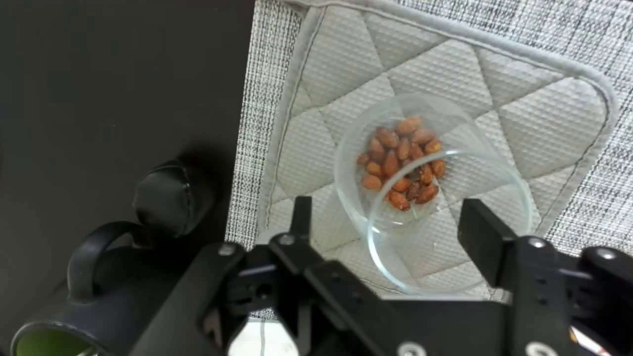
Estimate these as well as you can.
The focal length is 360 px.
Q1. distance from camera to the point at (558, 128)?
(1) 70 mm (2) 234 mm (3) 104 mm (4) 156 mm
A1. 2

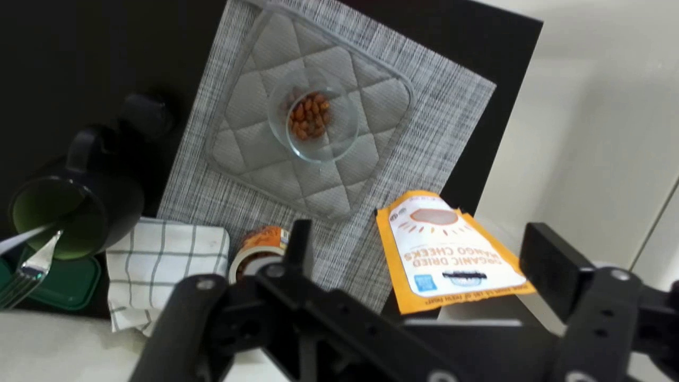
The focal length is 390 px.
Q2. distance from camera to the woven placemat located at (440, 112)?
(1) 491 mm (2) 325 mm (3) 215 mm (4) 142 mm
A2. 1

